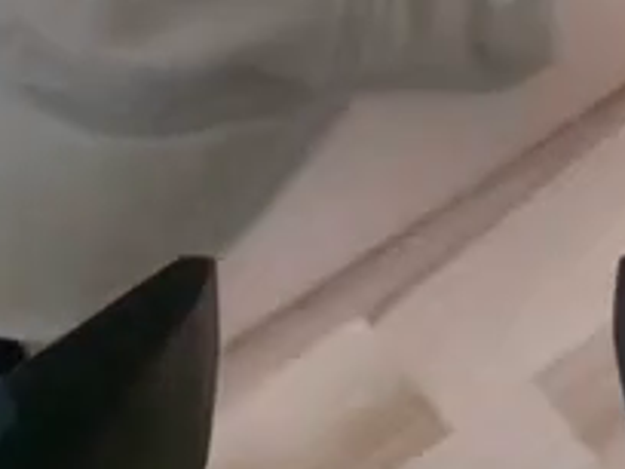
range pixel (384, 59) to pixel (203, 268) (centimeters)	13.2
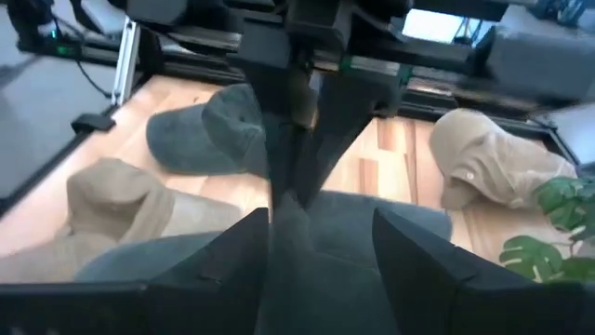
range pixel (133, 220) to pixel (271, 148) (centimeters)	22.9
